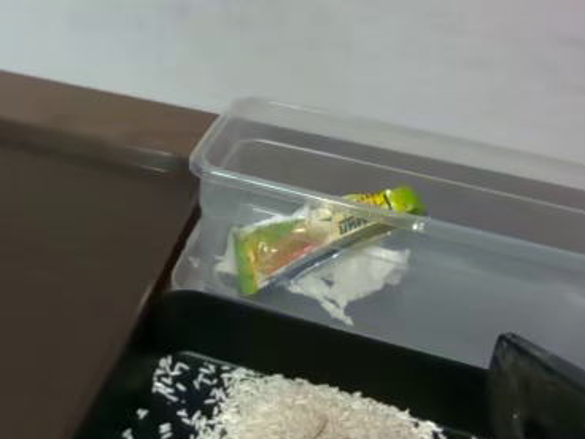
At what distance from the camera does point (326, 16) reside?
541 millimetres

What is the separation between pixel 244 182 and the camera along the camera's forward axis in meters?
0.299

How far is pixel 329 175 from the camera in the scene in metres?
0.394

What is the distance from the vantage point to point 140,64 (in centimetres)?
59.1

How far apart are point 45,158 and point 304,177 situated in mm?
248

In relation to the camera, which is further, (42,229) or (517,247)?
(42,229)

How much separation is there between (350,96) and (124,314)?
371 mm

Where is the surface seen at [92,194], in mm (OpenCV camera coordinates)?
(-170, -21, 421)

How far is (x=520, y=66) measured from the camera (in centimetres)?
54.5

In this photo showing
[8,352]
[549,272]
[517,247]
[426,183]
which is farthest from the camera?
[426,183]

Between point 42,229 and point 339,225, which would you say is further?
point 42,229

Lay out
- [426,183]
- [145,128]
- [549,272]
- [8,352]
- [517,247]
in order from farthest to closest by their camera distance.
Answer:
[145,128]
[426,183]
[549,272]
[517,247]
[8,352]

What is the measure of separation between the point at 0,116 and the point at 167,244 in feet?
0.820

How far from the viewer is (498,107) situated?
0.569 metres

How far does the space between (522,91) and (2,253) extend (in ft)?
1.682

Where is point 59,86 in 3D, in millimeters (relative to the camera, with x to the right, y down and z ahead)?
(-288, -165, 601)

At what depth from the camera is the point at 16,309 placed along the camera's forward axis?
0.984ft

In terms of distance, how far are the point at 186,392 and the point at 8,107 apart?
422 mm

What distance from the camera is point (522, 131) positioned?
1.899 feet

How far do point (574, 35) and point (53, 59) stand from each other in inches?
22.53

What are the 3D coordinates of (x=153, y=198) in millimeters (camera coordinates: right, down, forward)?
(-120, -19, 434)

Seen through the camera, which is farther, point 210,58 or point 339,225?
point 210,58

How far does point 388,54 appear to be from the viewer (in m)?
0.553
